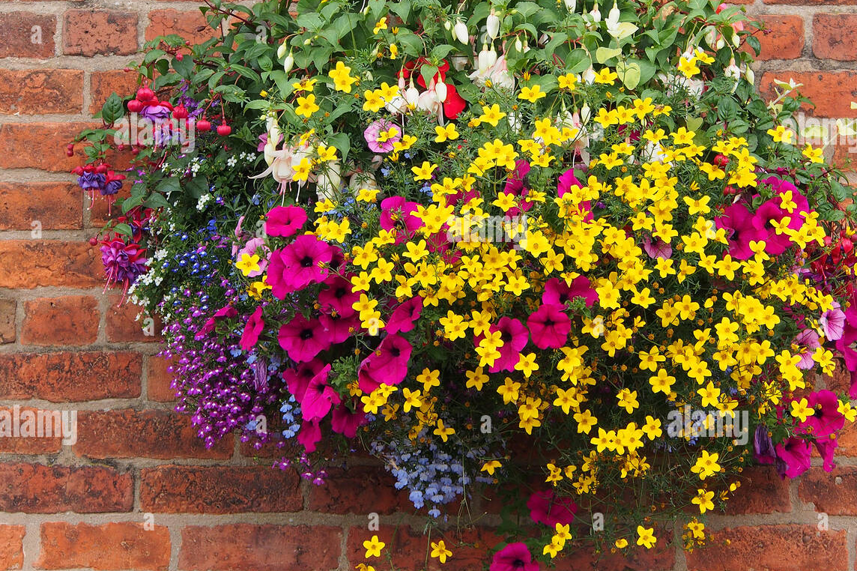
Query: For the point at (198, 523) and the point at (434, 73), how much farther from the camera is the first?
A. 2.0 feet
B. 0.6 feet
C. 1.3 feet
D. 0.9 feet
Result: D
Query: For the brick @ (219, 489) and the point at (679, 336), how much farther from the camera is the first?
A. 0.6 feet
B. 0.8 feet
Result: B
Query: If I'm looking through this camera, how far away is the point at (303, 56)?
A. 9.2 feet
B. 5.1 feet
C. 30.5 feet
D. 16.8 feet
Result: B
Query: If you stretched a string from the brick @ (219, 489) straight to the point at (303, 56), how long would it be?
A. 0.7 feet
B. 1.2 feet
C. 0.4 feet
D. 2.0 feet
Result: D
